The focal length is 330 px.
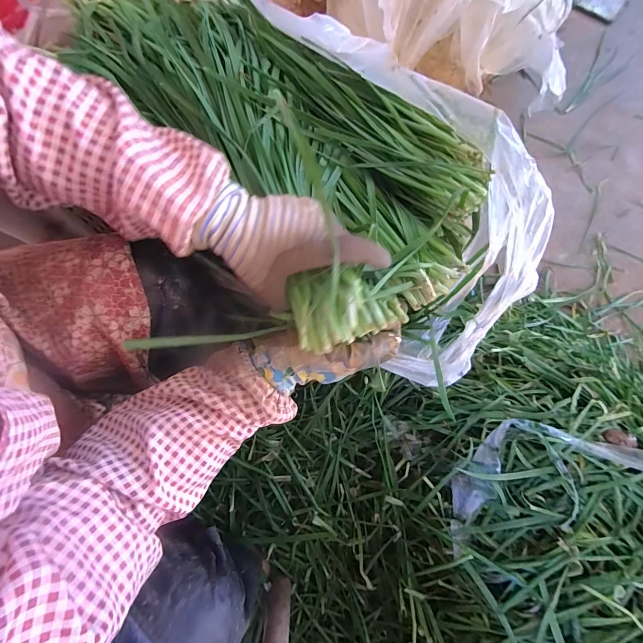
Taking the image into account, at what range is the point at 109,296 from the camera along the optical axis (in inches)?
12.42

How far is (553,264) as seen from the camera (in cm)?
82.5

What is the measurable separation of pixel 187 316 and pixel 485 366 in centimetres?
51.9

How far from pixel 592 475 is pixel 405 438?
0.256m

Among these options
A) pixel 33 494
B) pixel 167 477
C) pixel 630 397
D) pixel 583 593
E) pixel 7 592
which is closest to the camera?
pixel 7 592

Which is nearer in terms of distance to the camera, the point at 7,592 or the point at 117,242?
the point at 7,592

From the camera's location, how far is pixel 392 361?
1.360 ft

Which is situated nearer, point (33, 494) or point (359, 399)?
point (33, 494)

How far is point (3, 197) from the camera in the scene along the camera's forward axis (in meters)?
0.535

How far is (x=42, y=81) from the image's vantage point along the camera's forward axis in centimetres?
22.0

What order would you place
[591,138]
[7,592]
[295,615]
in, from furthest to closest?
[591,138], [295,615], [7,592]

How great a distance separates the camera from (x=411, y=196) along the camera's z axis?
0.412 metres

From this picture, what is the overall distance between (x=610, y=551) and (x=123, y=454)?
0.568 metres

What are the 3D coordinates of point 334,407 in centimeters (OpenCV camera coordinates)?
(2.5, 17.8, 67.2)

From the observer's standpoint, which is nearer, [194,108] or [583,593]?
[194,108]

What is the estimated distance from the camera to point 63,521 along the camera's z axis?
0.214 m

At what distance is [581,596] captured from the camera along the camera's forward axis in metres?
0.400

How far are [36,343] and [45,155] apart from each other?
0.182 metres

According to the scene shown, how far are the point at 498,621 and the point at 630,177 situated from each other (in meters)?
1.051

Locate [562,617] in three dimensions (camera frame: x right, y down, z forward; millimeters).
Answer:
(289, 356, 399)

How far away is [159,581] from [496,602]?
0.418m

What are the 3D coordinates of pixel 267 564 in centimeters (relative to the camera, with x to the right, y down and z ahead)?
(-10.2, 45.5, 60.3)

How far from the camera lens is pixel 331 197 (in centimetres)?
37.4
